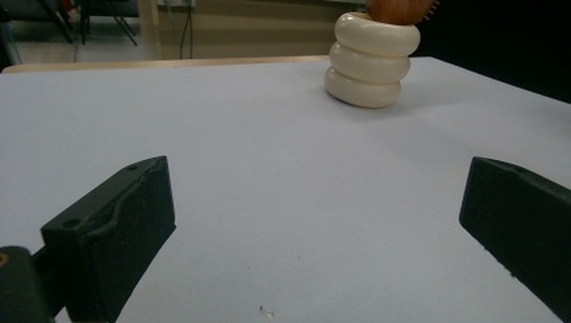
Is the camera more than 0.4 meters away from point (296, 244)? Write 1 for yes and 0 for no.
0
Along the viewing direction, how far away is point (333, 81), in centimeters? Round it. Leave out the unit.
38
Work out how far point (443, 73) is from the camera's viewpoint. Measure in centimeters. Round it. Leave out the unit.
57
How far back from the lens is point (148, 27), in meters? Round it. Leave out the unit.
1.54
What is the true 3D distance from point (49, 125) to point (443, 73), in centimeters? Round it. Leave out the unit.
62
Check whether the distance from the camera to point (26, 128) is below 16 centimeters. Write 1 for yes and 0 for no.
0
